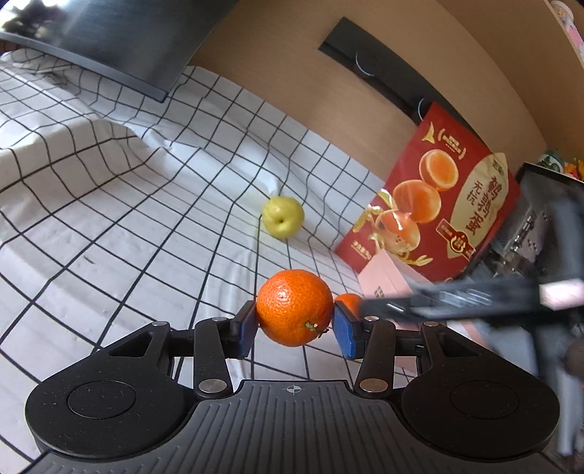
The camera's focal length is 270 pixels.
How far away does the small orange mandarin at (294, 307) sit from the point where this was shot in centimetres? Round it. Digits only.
12
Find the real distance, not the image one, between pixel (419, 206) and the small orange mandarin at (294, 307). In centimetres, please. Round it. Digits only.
39
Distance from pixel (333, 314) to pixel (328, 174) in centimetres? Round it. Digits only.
40
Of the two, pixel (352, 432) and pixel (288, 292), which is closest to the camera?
pixel (352, 432)
